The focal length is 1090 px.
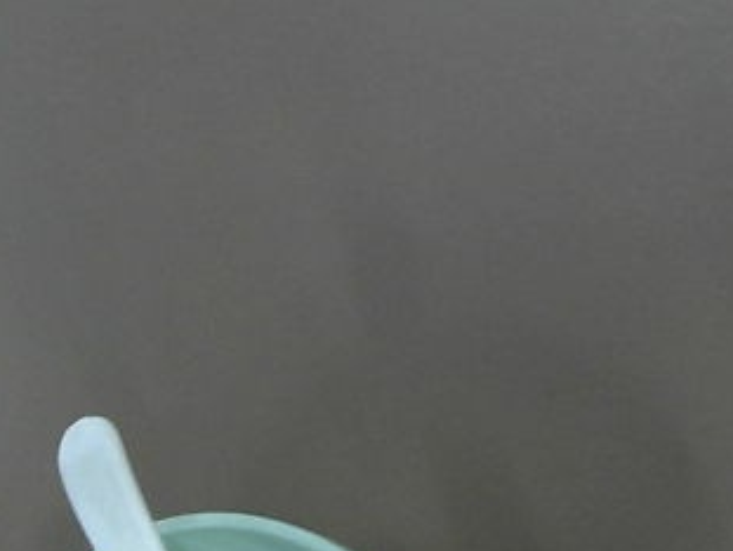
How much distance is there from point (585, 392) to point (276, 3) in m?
0.152

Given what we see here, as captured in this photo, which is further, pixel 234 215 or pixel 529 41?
pixel 234 215

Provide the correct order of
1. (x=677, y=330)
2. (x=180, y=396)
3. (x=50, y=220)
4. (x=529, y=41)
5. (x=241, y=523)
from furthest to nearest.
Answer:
(x=50, y=220) → (x=180, y=396) → (x=529, y=41) → (x=677, y=330) → (x=241, y=523)

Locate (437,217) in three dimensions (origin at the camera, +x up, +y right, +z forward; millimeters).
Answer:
(17, 20, 315)

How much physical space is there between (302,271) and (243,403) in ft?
0.142

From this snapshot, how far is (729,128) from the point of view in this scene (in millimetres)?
293

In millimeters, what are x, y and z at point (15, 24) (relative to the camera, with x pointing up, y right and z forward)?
(85, -119, 369)

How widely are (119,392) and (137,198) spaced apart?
0.061 m

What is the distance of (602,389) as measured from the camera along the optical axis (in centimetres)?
29.5

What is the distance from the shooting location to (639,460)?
0.290 m

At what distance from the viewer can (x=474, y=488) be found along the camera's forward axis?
11.91 inches

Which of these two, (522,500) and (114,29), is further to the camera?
(114,29)

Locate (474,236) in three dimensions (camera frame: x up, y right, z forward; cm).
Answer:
(1.1, 3.1, 31.1)

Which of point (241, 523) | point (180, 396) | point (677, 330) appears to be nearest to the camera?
point (241, 523)

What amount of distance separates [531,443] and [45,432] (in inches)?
6.09

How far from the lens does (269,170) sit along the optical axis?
0.333 m

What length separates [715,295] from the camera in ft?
0.949

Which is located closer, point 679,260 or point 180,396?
point 679,260

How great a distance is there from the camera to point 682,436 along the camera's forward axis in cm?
28.7

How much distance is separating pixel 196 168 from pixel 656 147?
139mm

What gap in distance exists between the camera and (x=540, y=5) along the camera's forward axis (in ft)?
1.028

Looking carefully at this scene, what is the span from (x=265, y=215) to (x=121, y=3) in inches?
3.55

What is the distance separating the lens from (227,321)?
1.087ft
